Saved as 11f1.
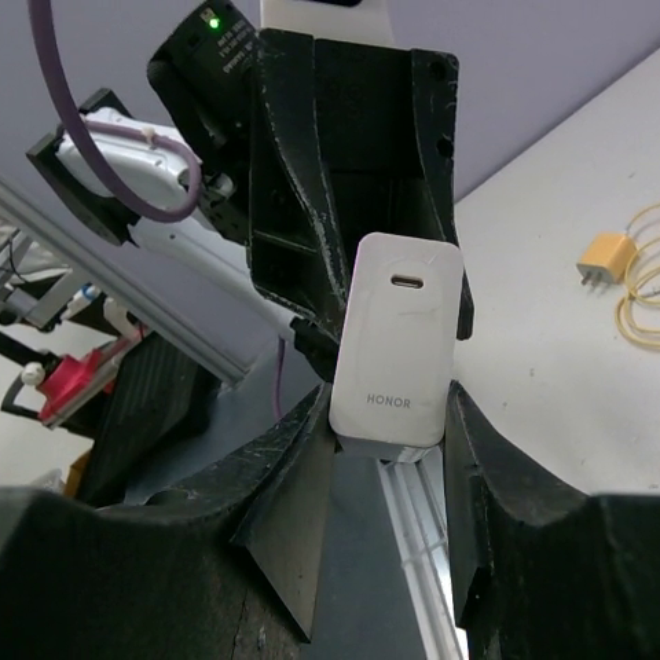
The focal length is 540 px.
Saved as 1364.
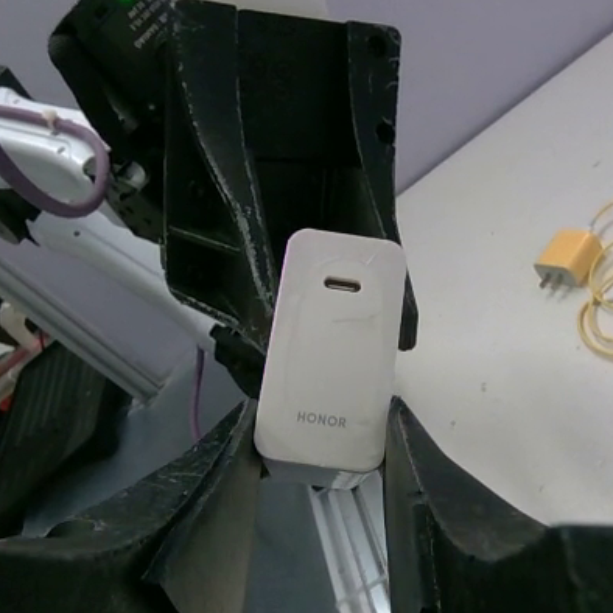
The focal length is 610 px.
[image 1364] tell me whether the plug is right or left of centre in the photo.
right

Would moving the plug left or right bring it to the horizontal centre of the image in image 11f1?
left

